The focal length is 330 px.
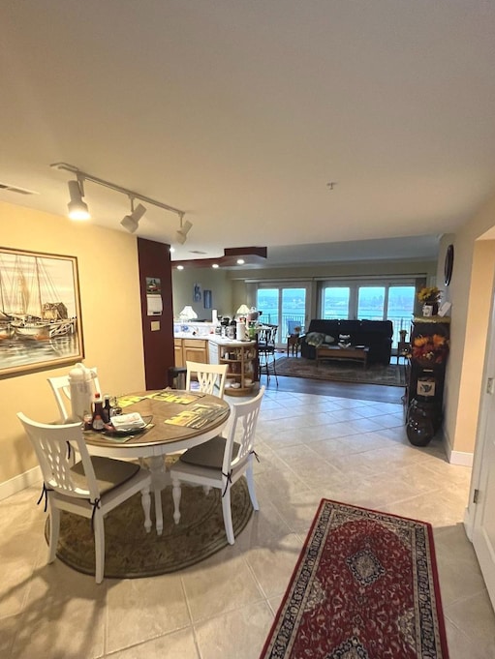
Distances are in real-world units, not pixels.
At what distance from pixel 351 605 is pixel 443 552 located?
0.79m

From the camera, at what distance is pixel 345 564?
184cm

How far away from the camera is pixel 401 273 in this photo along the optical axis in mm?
8738

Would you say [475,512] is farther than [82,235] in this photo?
No

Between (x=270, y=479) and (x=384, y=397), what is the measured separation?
3.27 m

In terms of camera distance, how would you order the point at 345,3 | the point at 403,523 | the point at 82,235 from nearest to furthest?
the point at 345,3 < the point at 403,523 < the point at 82,235

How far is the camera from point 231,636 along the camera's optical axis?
143 cm

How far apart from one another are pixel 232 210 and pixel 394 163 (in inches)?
55.2

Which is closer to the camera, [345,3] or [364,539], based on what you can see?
[345,3]

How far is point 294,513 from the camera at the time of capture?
233 centimetres

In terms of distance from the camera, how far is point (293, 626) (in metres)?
1.46

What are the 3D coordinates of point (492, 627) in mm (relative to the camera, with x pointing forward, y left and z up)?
(1463, -1177, -1436)

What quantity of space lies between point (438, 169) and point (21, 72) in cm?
202

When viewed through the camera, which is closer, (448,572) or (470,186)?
(448,572)

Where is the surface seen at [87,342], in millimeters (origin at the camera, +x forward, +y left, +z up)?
(3285, 1578, -144)

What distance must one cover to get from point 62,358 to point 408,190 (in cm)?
310

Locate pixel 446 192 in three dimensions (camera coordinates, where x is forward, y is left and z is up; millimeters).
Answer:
(2408, -1380, 938)

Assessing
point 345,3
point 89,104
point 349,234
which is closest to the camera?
point 345,3

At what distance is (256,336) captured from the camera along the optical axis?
5.91 m

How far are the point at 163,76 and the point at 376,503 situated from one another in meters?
2.81

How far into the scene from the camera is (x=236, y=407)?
1938 mm

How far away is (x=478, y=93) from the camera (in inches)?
50.2

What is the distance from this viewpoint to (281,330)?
10663 mm
